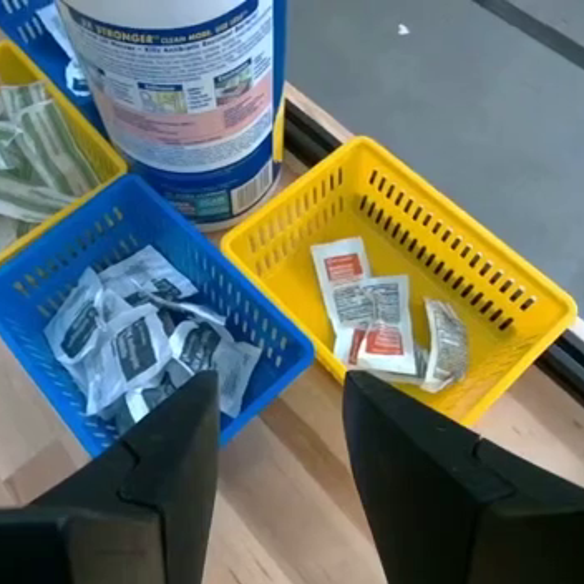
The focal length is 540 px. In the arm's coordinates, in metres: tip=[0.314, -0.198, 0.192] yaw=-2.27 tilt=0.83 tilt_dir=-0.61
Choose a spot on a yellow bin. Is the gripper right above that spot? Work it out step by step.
Yellow bin: at (0, 67)
Going straight down, the gripper lands at: (292, 500)
Offset right in the image ≈ -0.188 m
Offset up in the image ≈ 0.275 m
Image right, in the arm's axes = (cos(yaw), sin(yaw)) = (cos(-2.27), sin(-2.27)) = (-0.644, -0.765)
Image up, in the arm's axes = (-sin(yaw), cos(yaw)) = (0.765, -0.644)
Move = offset right * image right + offset up * image up = -0.188 * (-0.644, -0.765) + 0.275 * (0.765, -0.644) = (0.331, -0.033) m
Target = tip + move = (0.314, -0.198) + (0.331, -0.033) = (0.645, -0.231) m
Distance to move = sqrt(0.331^2 + (-0.033)^2) = 0.333 m
Lined up (within 0.02 m)? 0.333 >= 0.02, so no
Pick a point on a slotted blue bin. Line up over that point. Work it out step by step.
Slotted blue bin: at (125, 221)
Going straight down, the gripper lands at: (292, 500)
Offset right in the image ≈ -0.094 m
Offset up in the image ≈ 0.156 m
Image right, in the arm's axes = (cos(yaw), sin(yaw)) = (cos(-2.27), sin(-2.27)) = (-0.644, -0.765)
Image up, in the arm's axes = (-sin(yaw), cos(yaw)) = (0.765, -0.644)
Move = offset right * image right + offset up * image up = -0.094 * (-0.644, -0.765) + 0.156 * (0.765, -0.644) = (0.180, -0.029) m
Target = tip + move = (0.314, -0.198) + (0.180, -0.029) = (0.494, -0.227) m
Distance to move = sqrt(0.180^2 + (-0.029)^2) = 0.182 m
Lined up before the move (within 0.02 m)? 0.182 >= 0.02, so no
